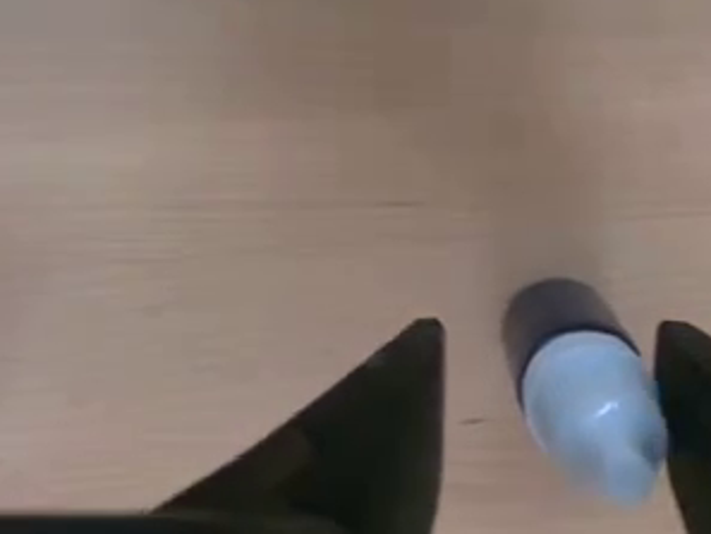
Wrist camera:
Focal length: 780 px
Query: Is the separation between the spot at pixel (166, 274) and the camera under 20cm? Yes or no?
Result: yes
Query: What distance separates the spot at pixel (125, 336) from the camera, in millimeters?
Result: 131mm
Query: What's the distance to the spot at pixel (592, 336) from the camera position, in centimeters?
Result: 9.7cm
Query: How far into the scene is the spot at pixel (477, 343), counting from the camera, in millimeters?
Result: 127mm
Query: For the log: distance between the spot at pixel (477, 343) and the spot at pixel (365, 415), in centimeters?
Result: 5.5cm
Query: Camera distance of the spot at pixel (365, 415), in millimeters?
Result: 75mm
